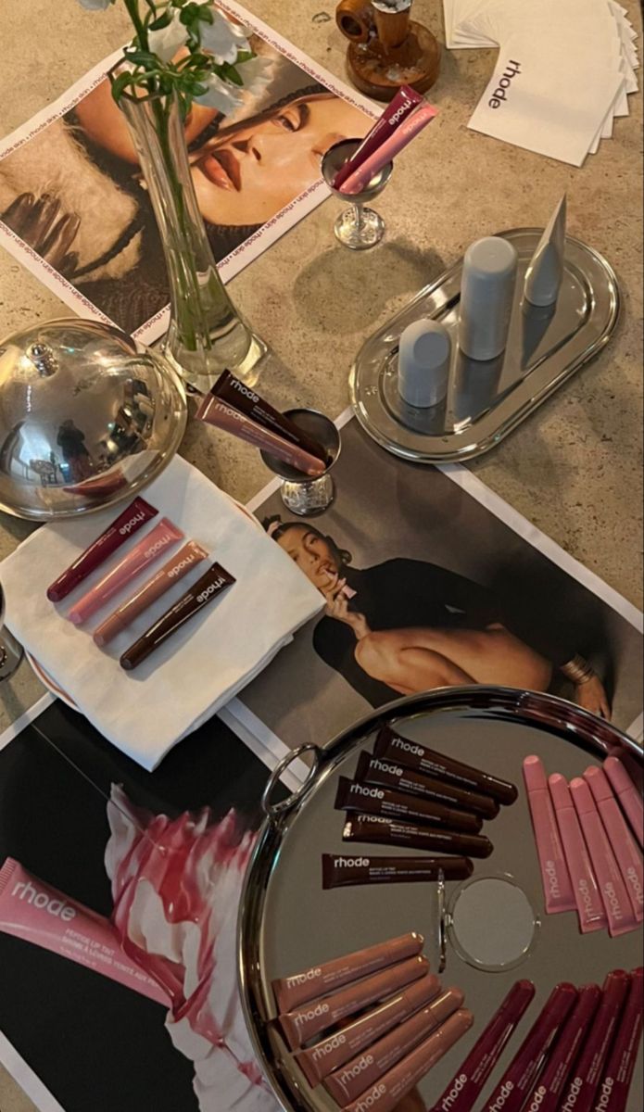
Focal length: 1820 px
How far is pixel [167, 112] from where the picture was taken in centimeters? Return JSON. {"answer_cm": 119}
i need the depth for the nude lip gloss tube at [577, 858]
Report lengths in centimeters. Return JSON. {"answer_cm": 121}
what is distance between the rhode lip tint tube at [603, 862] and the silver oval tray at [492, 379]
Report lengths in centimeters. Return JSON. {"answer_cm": 38}
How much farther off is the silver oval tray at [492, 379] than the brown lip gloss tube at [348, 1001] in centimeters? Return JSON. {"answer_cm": 19}
